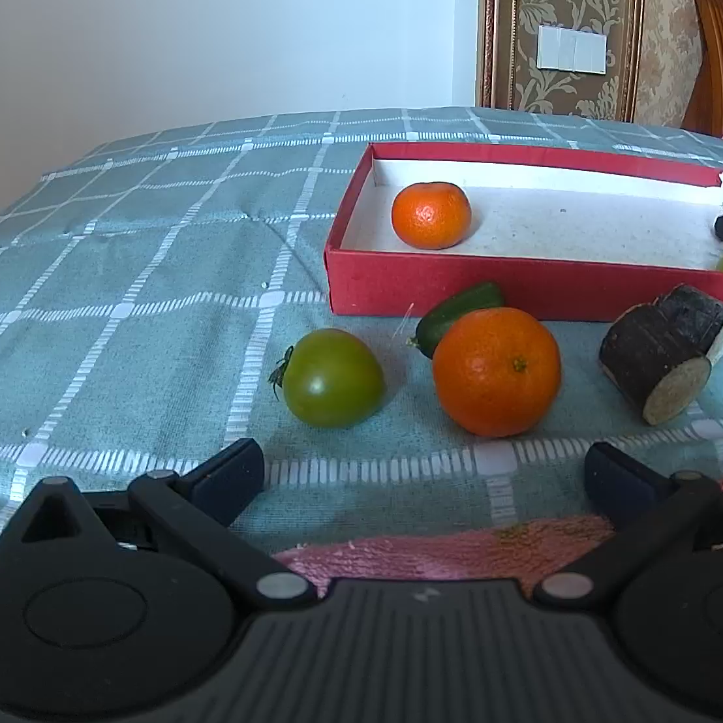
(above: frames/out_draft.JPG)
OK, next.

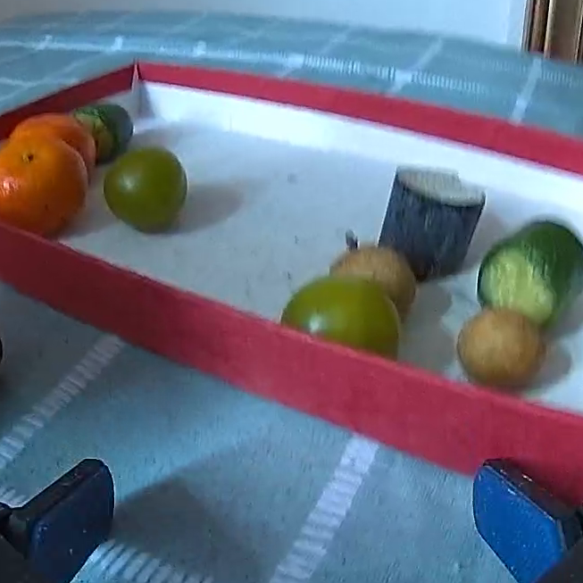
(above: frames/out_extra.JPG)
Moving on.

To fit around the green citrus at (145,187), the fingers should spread 0.034m.
